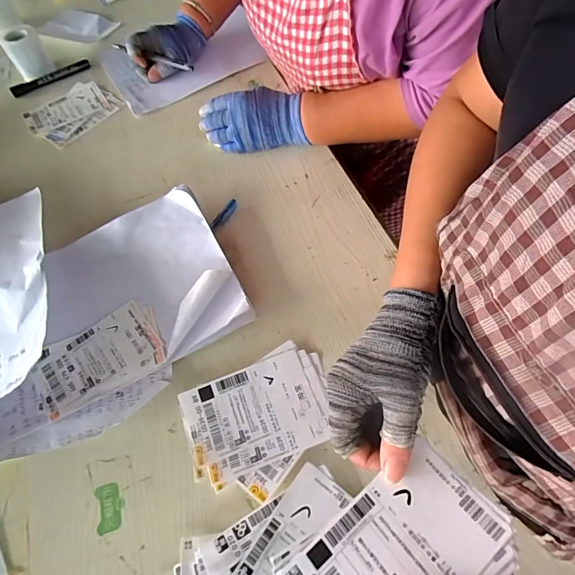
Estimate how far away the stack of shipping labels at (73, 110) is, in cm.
62.5
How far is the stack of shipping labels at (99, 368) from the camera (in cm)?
41.4
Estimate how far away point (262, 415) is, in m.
0.37
